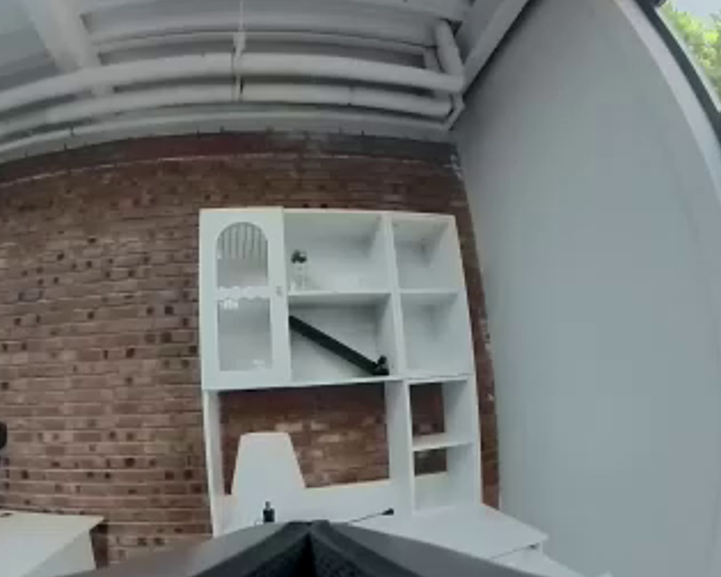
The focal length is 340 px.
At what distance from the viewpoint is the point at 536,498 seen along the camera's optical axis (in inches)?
49.58

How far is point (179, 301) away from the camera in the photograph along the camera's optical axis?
1375mm

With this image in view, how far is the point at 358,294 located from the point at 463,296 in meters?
0.419

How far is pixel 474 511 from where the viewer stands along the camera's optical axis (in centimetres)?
108.2

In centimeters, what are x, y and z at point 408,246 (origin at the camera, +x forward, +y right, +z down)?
(164.1, 22.3, -19.8)

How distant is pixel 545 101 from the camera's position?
1315 mm

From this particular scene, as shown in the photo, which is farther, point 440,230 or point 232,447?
point 440,230

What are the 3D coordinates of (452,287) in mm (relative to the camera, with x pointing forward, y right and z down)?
(1419, 371, -9)

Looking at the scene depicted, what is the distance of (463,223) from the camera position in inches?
72.96

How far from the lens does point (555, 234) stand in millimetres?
1309

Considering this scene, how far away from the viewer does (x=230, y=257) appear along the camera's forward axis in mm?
1166

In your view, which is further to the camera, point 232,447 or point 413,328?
point 413,328

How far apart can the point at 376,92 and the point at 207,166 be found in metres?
0.864

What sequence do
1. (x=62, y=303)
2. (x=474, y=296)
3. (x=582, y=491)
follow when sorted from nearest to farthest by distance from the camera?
(x=582, y=491) → (x=62, y=303) → (x=474, y=296)

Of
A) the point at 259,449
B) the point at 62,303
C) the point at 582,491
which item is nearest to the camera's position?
the point at 259,449

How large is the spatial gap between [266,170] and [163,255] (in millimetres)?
639

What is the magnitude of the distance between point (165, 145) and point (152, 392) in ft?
4.029

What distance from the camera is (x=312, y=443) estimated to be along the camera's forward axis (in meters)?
1.349

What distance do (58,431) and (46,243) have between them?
2.947ft

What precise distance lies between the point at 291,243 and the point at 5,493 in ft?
5.835

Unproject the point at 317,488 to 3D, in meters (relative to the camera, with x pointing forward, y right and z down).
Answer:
(1.238, -0.162, 0.805)

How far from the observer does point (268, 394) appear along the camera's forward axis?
1361 mm

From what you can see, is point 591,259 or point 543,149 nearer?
point 591,259
